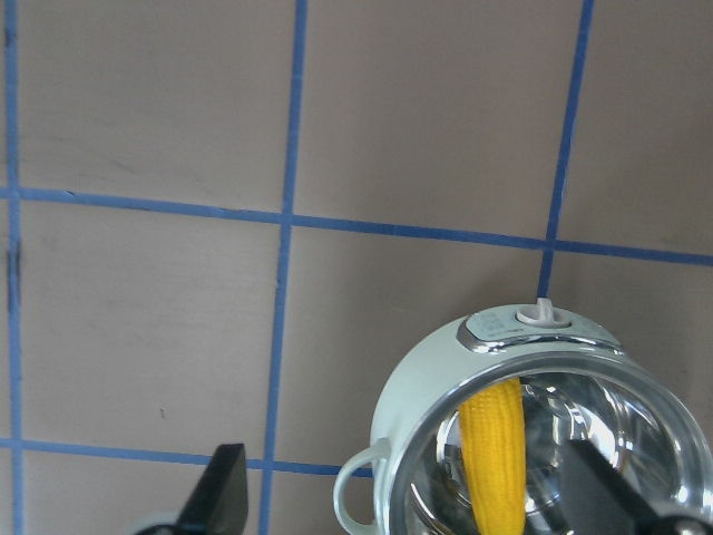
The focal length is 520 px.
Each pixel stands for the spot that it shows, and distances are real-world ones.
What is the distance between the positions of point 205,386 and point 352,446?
0.152 meters

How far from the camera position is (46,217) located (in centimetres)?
45.7

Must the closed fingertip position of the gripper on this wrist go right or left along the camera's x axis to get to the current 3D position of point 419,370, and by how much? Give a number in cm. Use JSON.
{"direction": "right", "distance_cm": 3.4}

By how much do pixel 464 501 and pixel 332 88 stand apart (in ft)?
1.218

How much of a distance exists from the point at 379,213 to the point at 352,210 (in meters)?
0.024

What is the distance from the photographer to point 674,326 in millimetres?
486

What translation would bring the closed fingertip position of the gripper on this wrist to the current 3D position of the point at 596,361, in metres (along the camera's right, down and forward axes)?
(0.150, 0.007, 0.194)

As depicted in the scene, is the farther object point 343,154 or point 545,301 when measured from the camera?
point 343,154

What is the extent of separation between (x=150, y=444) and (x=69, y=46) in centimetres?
36.5

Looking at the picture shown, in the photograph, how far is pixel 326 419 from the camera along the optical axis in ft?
1.622

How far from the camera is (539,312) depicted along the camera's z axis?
15.28 inches

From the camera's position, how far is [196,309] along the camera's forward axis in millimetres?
474

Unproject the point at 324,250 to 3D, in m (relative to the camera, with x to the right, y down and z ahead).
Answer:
(-0.033, -0.015, 0.468)

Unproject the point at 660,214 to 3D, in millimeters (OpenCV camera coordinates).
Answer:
(272, -47, 469)

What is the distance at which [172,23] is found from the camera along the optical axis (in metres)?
0.432

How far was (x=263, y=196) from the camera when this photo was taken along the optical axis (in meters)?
0.459

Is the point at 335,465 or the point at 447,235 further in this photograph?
the point at 335,465

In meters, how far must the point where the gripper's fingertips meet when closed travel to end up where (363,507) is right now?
0.397

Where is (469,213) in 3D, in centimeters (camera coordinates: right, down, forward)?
(9.8, -4.8, 46.5)

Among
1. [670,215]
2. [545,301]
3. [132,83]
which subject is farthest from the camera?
[670,215]

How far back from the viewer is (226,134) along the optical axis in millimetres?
449

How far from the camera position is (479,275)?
0.475m

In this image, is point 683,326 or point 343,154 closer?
point 343,154

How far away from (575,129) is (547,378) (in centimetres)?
21.9

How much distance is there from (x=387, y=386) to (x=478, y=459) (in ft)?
0.314

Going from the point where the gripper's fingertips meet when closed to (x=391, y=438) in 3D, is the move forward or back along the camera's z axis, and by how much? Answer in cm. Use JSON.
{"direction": "forward", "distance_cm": 22.3}

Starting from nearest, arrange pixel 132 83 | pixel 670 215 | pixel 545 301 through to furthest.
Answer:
pixel 545 301, pixel 132 83, pixel 670 215
